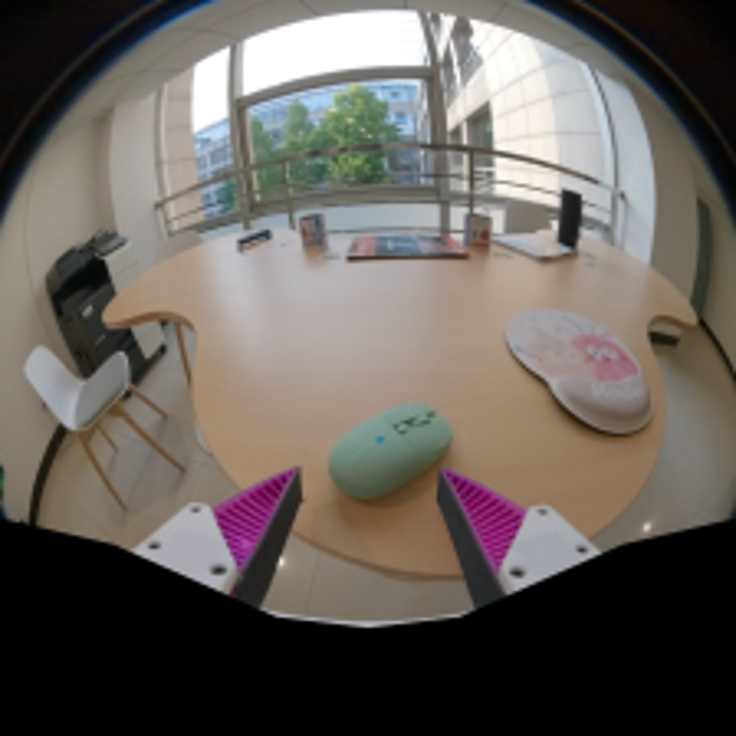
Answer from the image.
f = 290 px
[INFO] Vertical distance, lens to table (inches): 7.8
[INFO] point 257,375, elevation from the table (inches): 0.0
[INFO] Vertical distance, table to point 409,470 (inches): 0.6
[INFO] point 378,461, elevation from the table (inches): 1.1
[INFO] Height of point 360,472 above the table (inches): 1.0
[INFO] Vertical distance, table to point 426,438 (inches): 0.9
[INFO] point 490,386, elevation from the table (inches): 0.0
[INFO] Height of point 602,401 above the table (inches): 0.8
